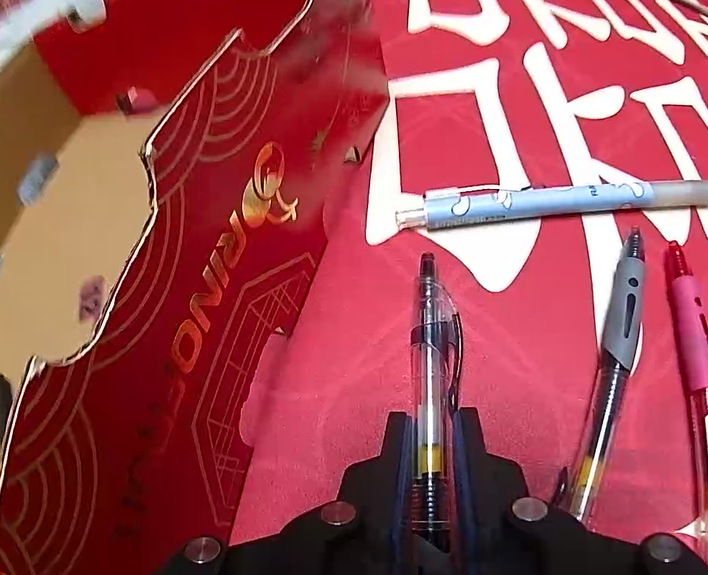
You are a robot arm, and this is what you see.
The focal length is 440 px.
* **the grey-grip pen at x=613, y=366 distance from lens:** 4.4 inches
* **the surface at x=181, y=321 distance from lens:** 3.7 inches
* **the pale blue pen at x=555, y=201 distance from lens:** 5.7 inches
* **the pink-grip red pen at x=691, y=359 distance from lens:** 4.1 inches
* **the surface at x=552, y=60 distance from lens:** 7.6 inches
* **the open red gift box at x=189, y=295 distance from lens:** 3.7 inches
